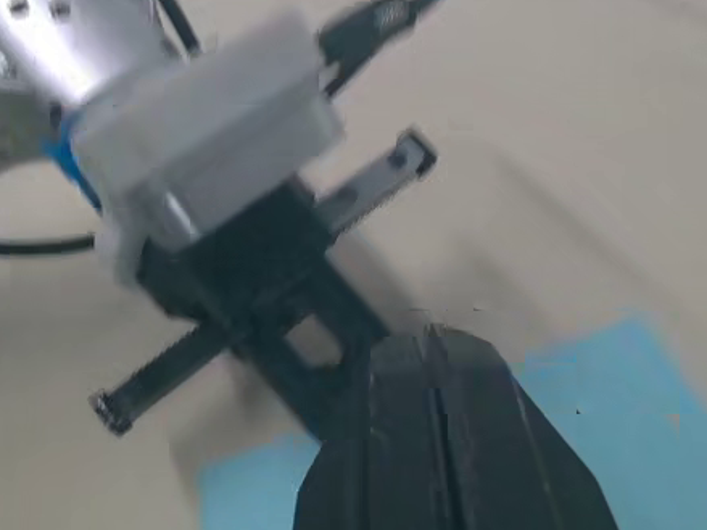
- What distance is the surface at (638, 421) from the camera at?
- approximately 0.18 m
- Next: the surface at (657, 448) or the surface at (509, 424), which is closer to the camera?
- the surface at (509, 424)
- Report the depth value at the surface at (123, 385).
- approximately 0.17 m
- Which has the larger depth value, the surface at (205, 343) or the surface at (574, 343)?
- the surface at (574, 343)
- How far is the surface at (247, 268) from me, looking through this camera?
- approximately 0.16 m
